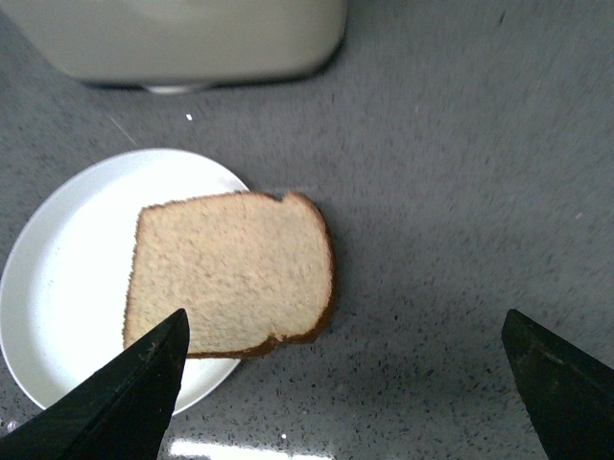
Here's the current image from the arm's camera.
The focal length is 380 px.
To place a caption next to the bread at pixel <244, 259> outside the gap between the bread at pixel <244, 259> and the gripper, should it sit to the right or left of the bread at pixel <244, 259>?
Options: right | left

left

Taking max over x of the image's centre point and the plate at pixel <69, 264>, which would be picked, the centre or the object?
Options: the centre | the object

the centre

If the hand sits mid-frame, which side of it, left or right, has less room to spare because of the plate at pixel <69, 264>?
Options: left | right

left

